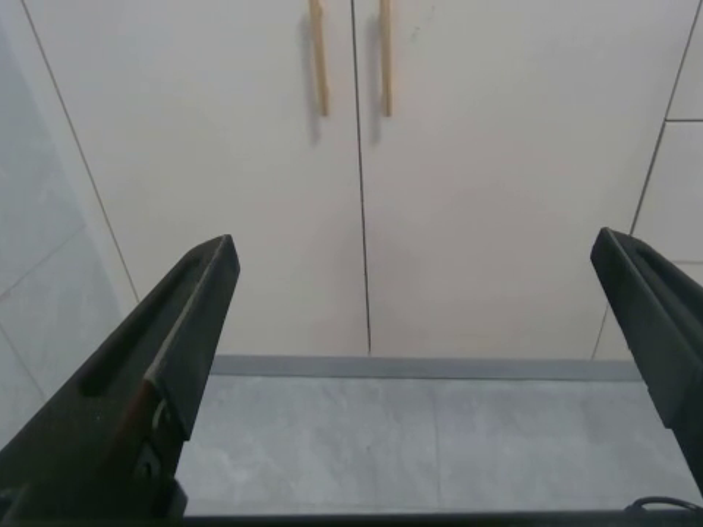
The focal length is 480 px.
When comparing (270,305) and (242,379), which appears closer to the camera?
(270,305)

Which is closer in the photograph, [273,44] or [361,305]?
[273,44]

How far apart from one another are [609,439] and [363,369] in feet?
1.587

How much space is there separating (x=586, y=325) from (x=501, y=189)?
31.8cm

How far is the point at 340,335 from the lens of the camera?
0.882 metres

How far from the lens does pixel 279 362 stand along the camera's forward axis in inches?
38.49

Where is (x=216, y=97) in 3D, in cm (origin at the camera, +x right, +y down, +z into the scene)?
(-18.0, -22.2, 64.9)

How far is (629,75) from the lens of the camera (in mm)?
577

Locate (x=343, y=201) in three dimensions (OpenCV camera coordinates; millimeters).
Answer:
(-12, -93, 720)

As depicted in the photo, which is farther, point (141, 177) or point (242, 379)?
point (242, 379)

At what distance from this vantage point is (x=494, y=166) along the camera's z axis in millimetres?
664

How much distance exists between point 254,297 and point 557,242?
1.680ft

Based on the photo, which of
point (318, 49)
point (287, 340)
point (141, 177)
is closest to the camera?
point (318, 49)

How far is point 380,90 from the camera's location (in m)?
0.621

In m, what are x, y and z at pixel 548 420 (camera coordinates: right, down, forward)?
(0.376, 0.301, 0.884)

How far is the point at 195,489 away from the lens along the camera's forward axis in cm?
83.7

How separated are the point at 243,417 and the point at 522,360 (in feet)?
1.806

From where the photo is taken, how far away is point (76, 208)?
762 millimetres

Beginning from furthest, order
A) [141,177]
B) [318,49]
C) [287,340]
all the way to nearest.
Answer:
1. [287,340]
2. [141,177]
3. [318,49]

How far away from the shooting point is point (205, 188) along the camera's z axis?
0.729 meters

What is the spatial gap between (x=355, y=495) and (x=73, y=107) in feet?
2.408

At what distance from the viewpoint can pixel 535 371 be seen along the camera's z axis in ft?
3.117

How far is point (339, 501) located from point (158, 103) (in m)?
0.675
